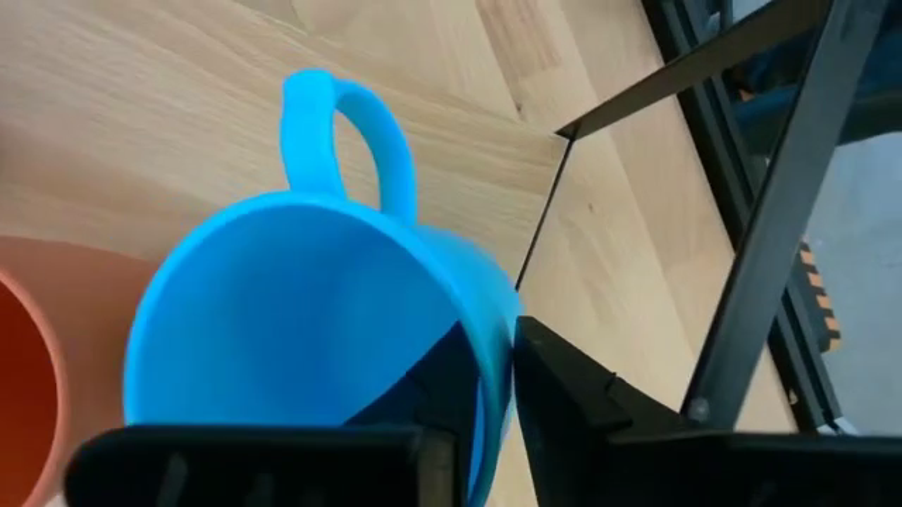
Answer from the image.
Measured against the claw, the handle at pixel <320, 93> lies left.
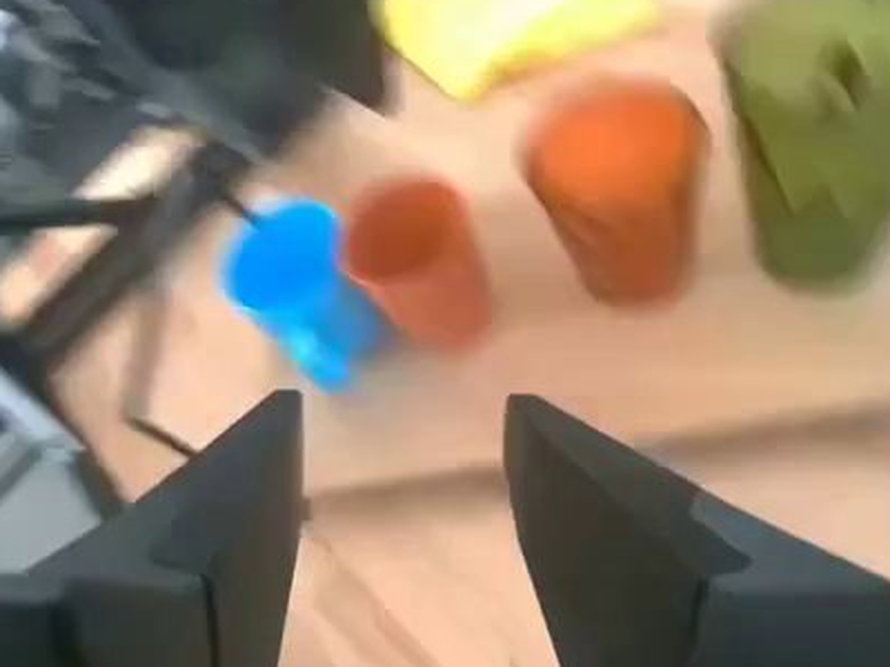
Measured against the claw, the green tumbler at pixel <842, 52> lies right.
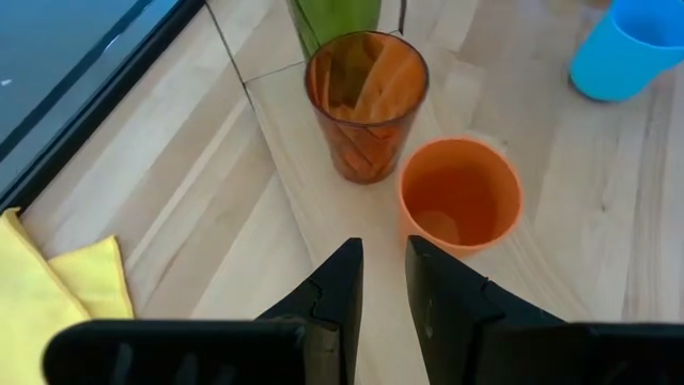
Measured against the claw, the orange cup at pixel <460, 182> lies right.
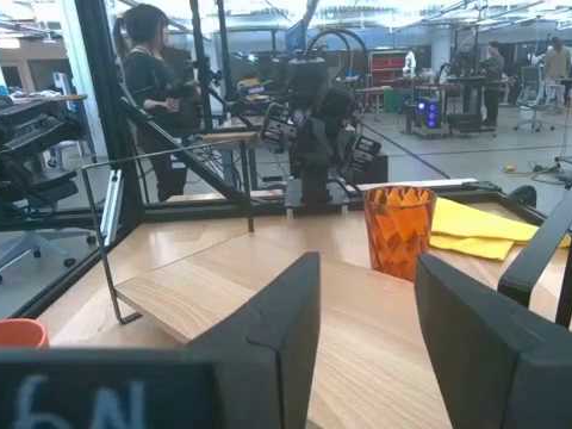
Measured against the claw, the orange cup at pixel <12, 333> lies left.
